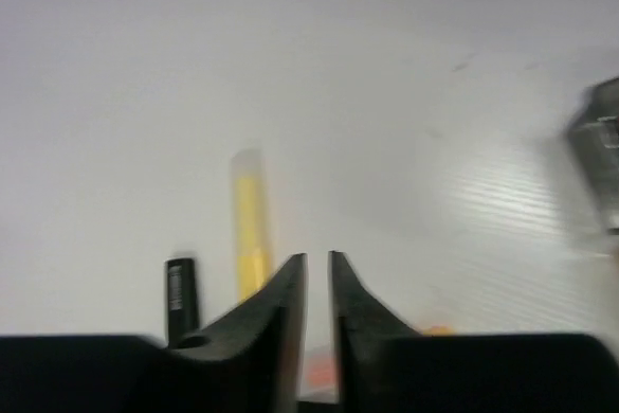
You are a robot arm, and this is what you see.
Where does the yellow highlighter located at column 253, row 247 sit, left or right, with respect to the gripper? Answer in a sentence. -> Horizontally, the yellow highlighter located at column 253, row 247 is offset from the gripper to the left.
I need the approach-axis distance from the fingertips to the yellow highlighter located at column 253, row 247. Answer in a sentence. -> The axial distance from the jaws to the yellow highlighter located at column 253, row 247 is 8.7 cm.
